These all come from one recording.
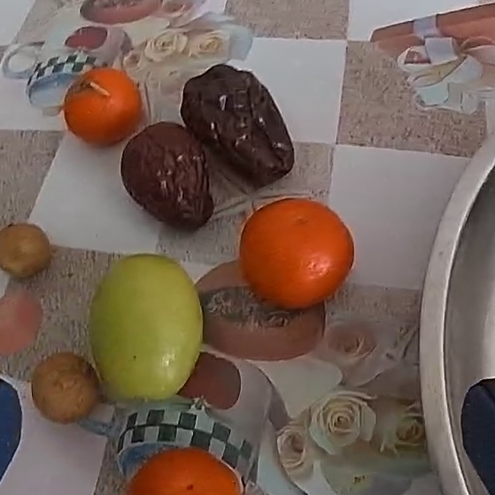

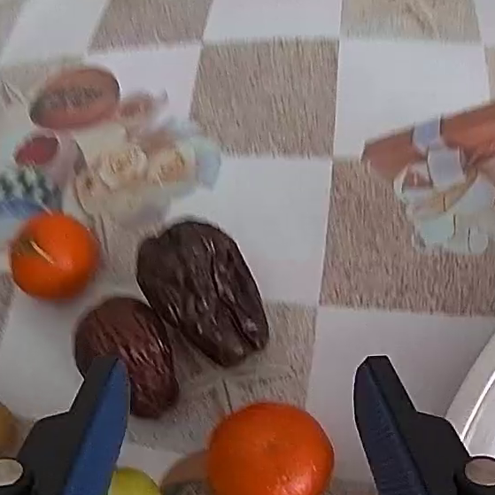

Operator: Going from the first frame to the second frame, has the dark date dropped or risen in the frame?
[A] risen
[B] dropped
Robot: [B]
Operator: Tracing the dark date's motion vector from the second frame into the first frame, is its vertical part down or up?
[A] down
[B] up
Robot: [B]
